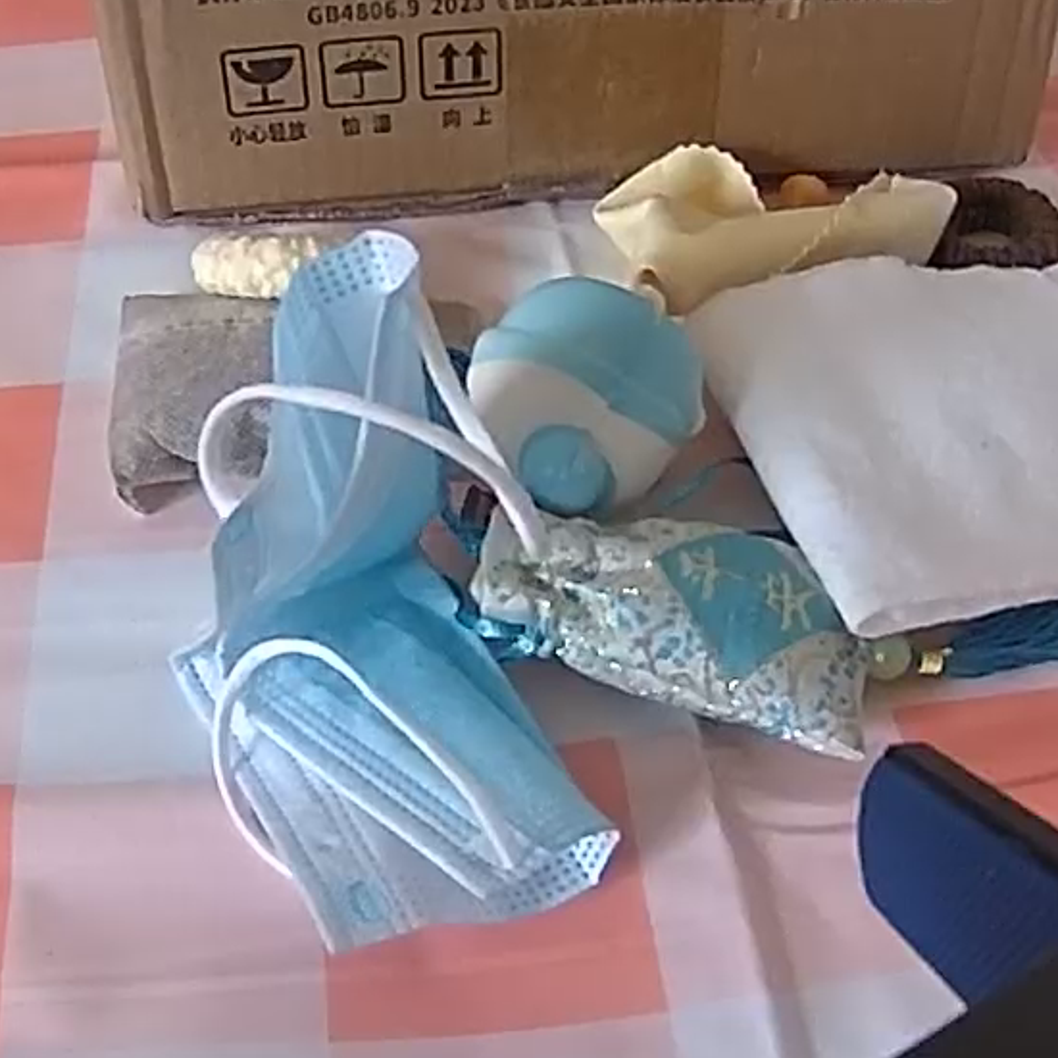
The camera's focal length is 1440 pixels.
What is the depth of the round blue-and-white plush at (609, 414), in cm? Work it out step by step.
True span ≈ 4.6 cm
Edges: (525, 295), (657, 482)
Span in pixels = √((657 - 525)² + (482 - 295)²) = 229 px
Depth = focal length · true span / span in pixels = 1440 · 4.6 / 229 = 28.9 cm
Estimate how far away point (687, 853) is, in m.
0.24
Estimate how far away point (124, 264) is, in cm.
37.4
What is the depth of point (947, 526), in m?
0.27
